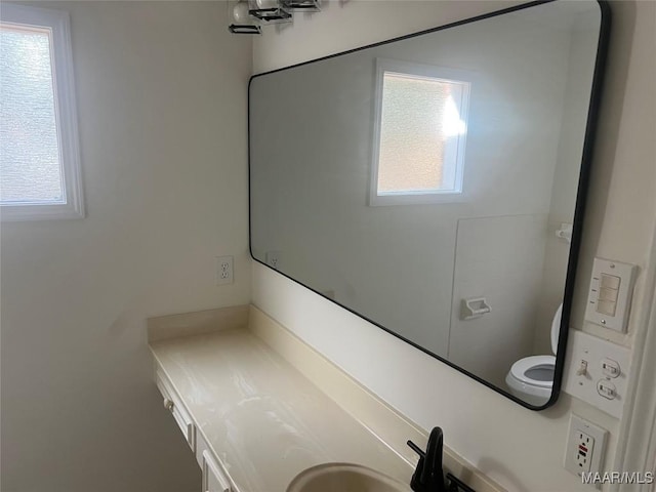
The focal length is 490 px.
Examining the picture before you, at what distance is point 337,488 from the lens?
1.30m

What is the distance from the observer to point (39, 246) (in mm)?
1794

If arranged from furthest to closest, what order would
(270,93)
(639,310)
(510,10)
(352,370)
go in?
(270,93) → (352,370) → (510,10) → (639,310)

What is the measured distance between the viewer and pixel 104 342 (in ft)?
6.50

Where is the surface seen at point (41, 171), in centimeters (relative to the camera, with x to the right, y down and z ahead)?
(-104, -27, 178)

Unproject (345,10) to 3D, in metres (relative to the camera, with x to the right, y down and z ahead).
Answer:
(0.05, -0.72, 1.49)

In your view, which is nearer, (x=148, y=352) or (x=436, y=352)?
(x=436, y=352)

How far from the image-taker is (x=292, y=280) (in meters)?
1.89

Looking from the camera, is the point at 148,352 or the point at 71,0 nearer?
the point at 71,0

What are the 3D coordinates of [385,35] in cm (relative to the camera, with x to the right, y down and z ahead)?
(16, -58, 134)

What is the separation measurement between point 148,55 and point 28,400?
1396 millimetres

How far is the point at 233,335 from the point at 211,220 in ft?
1.70

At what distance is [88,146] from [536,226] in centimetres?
159

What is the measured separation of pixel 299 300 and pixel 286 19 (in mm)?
997

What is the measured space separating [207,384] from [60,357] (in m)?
0.63

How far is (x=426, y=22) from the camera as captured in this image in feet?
3.94

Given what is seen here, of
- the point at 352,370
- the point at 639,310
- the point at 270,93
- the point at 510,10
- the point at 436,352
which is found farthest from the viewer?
the point at 270,93

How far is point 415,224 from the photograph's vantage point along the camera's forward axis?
130 cm

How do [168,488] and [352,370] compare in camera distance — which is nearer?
[352,370]

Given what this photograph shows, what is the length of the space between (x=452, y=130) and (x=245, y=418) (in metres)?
1.05

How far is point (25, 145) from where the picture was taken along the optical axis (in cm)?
174

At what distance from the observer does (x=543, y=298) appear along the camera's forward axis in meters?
0.97

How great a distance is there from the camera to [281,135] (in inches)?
74.9
